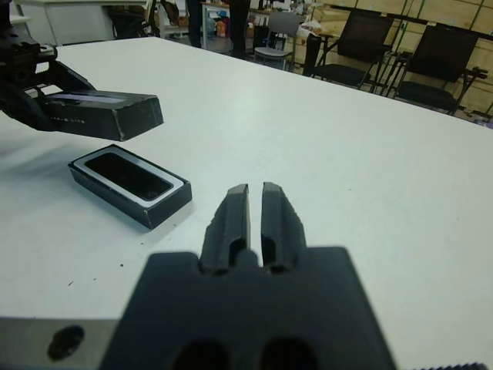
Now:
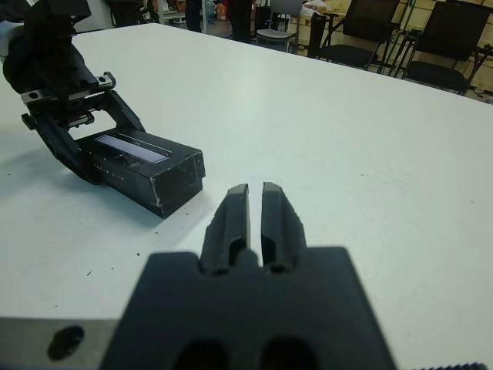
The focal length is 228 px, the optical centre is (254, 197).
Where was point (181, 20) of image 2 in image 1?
[181, 35]
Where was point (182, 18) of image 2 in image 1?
[182, 34]
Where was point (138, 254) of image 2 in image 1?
[121, 265]
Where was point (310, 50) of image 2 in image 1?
[305, 68]
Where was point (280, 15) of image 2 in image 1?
[277, 35]
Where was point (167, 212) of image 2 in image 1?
[154, 223]
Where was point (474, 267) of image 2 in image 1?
[462, 283]
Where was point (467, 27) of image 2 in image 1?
[457, 50]
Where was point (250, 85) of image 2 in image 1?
[245, 99]
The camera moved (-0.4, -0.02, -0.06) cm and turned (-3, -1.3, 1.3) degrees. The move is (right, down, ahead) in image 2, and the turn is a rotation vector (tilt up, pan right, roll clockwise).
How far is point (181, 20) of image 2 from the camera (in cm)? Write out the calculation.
In image 1: (181, 35)
Lens distortion: small
Corrected for the turn = (181, 35) rotated by (3, 1.3, -1.3) degrees = (180, 19)
Disparity in x = 180 - 181 = -1 px, too small to triangulate
Depth by eye ≈ 302.2 cm
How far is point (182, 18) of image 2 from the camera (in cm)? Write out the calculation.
In image 1: (182, 34)
Lens distortion: small
Corrected for the turn = (182, 34) rotated by (3, 1.3, -1.3) degrees = (181, 18)
Disparity in x = 181 - 182 = -1 px, too small to triangulate
Depth by eye ≈ 300.5 cm
